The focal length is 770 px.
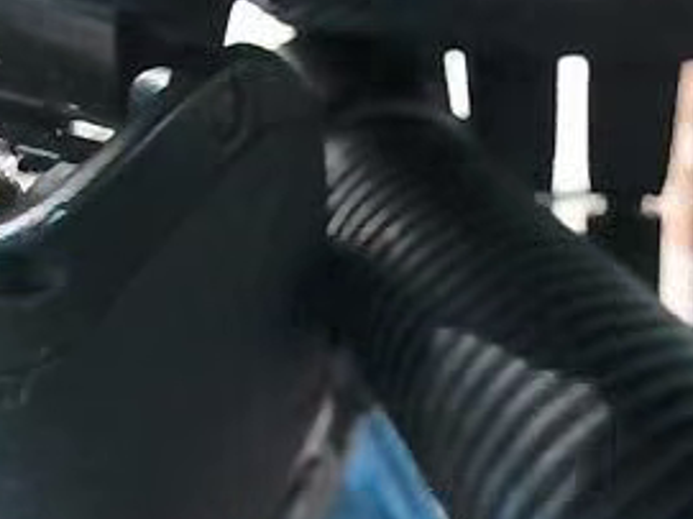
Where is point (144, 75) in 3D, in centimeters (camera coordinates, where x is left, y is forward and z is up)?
(1.6, 6.9, 1.5)

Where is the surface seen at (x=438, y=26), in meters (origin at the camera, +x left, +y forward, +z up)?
(-0.009, 0.073, 0.022)

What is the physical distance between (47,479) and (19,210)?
0.026m

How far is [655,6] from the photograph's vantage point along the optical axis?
0.222 feet

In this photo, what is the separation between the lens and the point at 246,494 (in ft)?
0.285

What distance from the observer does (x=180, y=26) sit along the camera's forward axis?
0.224ft

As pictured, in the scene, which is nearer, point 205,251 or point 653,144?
point 205,251

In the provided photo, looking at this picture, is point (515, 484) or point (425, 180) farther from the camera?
point (425, 180)

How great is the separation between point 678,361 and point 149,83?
51 mm

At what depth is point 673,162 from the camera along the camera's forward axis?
0.119 metres

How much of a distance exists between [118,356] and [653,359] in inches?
1.82

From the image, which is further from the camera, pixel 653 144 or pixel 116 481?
pixel 653 144

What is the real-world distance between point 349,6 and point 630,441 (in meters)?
0.045

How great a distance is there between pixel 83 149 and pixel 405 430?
0.038 m

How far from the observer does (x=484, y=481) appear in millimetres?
65

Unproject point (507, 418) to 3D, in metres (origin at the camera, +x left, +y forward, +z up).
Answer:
(-0.014, 0.067, -0.014)

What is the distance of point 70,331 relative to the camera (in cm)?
6.7

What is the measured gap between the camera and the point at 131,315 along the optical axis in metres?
0.070

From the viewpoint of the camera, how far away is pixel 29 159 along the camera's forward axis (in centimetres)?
6.9

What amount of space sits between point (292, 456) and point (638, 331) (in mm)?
43

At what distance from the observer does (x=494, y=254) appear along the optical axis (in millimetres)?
78
